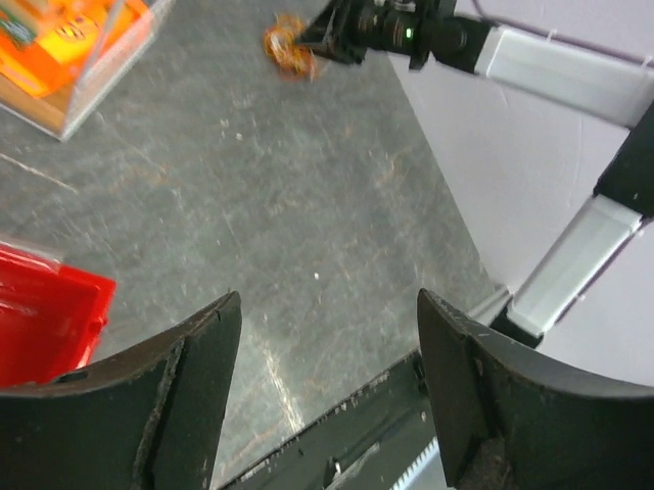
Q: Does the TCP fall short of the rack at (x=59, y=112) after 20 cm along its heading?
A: yep
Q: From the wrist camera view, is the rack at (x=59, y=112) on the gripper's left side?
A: yep
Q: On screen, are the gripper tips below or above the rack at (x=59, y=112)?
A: below
